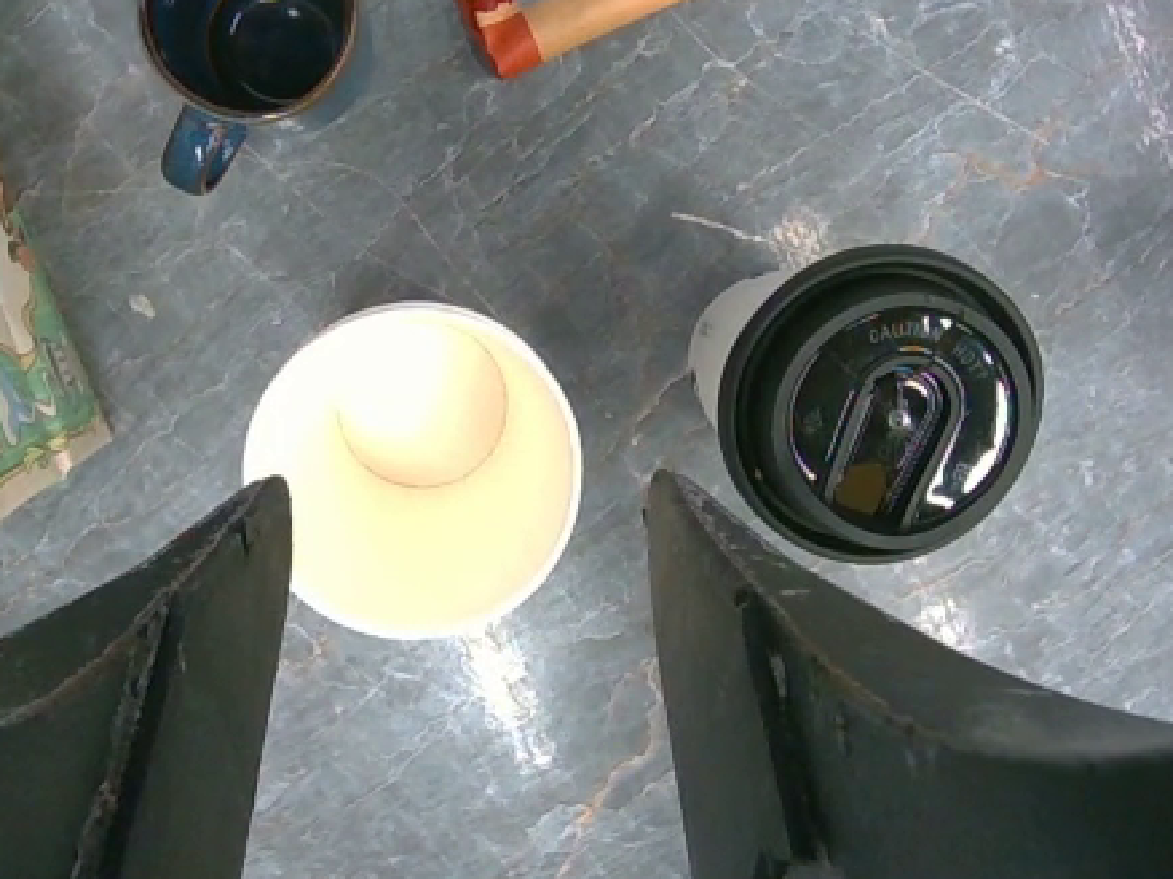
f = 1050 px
For the black lid located at (882,381), the width is 8.1 cm.
The camera sees the black lid located at (882,381) at a depth of 27.9 cm.
